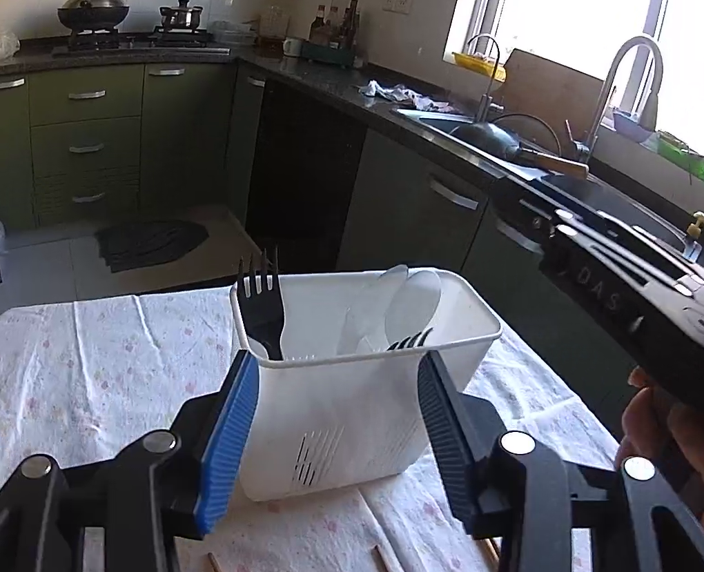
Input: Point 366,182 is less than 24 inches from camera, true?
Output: No
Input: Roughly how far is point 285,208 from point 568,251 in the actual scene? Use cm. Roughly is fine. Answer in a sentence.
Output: Measured in 3D, the distance from point 285,208 to point 568,251 is 139 centimeters.
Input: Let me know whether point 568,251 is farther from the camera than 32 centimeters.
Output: No
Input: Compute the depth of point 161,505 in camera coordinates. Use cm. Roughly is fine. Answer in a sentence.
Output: The z-distance from the camera to point 161,505 is 7 centimeters.
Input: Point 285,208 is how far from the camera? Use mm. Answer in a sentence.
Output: From where the picture was taken, point 285,208 is about 1469 millimeters away.
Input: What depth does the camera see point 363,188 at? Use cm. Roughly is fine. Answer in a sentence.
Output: Along the camera's viewing axis, point 363,188 is 110 centimeters out.
